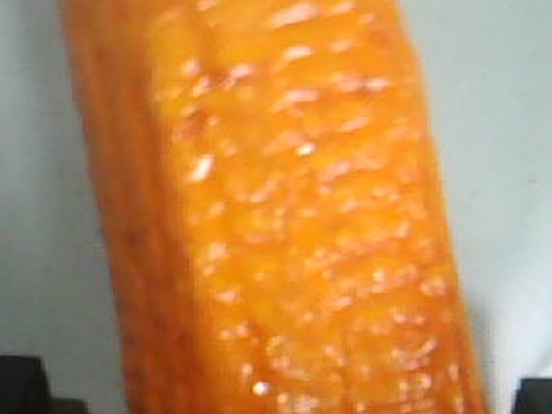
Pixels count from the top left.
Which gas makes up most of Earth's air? Nitrogen
How far is the corn near <279, 280> from me, looking through this camera, in cm? Leave out the unit. 9.9
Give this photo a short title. Close-up of a corn cob
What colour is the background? The background is a pale grey.
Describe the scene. A long, bumpy, glossy orange object that looks like an ear of corn fills the middle of a blurry close-up. It lies against a plain pale grey surface. Dark shapes, probably parts of the gripper, show at the two bottom corners.
